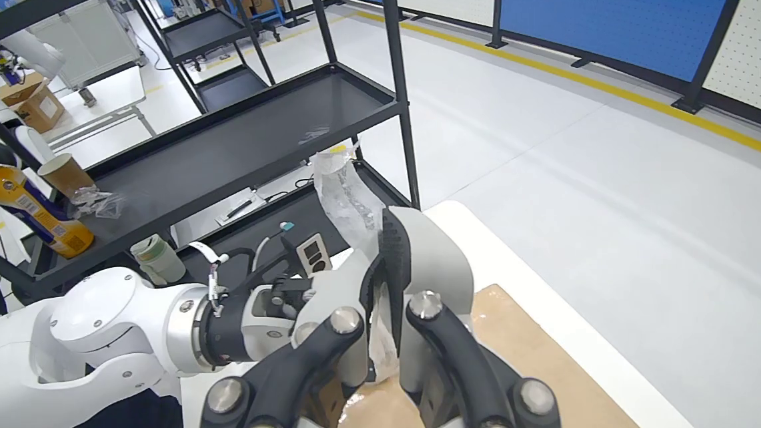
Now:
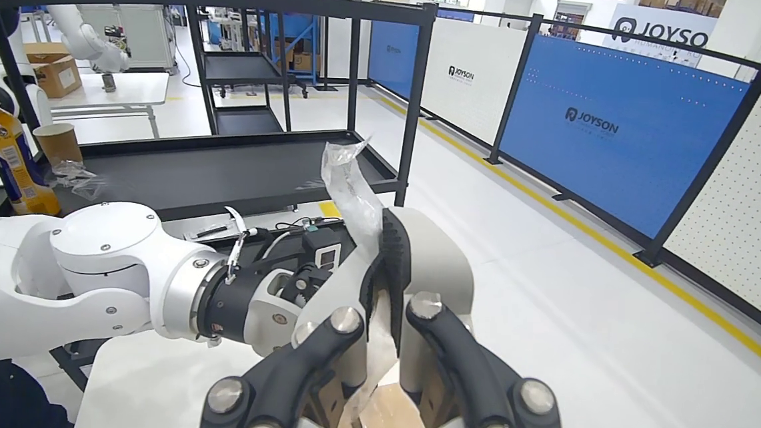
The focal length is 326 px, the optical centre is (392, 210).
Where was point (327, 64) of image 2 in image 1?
out of view
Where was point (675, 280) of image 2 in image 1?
[722, 121]
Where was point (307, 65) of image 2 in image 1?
[269, 3]
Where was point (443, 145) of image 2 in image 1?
[437, 44]
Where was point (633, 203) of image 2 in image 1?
[662, 47]
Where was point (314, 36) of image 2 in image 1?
out of view
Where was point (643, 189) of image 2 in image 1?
[670, 28]
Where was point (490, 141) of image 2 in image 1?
[488, 22]
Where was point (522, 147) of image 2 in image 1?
[526, 19]
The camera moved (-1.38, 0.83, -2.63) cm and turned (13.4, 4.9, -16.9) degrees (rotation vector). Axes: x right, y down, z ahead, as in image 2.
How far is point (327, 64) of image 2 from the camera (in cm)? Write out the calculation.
Match in image 1: out of view, so can't triangulate
Estimated depth: about 384.8 cm
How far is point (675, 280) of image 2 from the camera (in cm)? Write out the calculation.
Match in image 1: (722, 121)
Lens distortion: too large to triangulate
Estimated depth: about 176.6 cm
